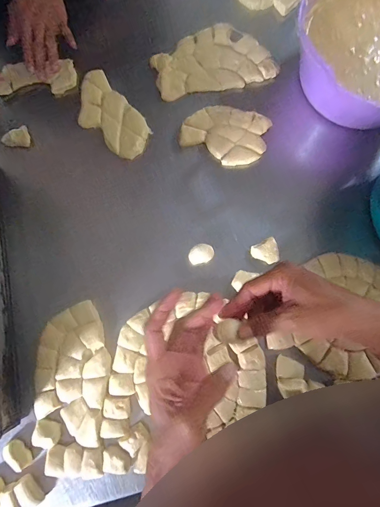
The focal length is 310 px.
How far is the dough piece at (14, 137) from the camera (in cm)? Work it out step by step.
Endpoints: (1, 139), (31, 139)
True size ≈ 5.6 cm
Apparent size = 31 - 1 = 30 px
Depth = focal length × true size / apparent size = 310 × 5.6 / 30 = 57.9 cm
